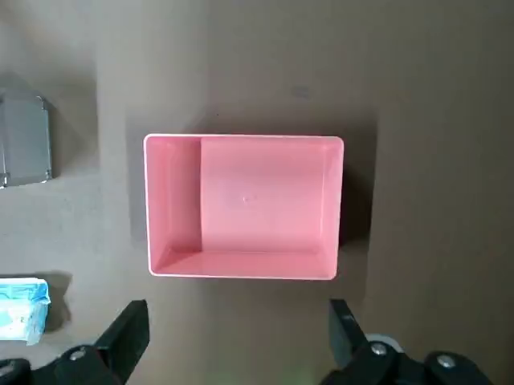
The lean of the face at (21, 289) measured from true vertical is 59 degrees.
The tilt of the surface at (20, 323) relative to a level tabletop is 10 degrees.
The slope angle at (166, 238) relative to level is 85 degrees.
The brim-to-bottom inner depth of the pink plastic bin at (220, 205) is 9.7 centimeters.
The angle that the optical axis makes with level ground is 82 degrees.
